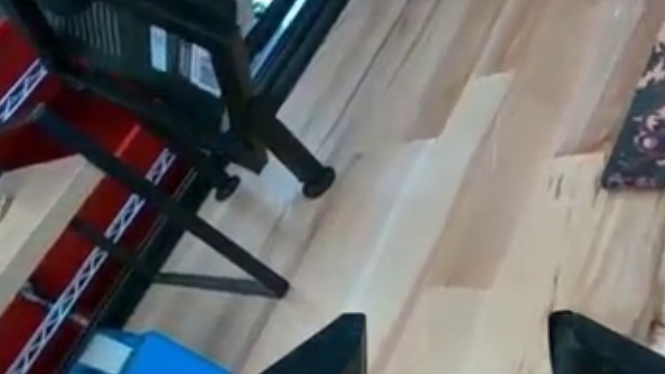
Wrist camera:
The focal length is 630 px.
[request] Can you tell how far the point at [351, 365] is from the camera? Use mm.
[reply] 89 mm
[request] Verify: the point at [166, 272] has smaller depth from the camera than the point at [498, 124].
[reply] no
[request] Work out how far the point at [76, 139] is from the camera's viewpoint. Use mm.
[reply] 345 mm
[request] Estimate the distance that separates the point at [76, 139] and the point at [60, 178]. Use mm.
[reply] 25 mm
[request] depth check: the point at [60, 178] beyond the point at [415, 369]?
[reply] yes
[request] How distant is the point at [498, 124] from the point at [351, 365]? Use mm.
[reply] 322 mm
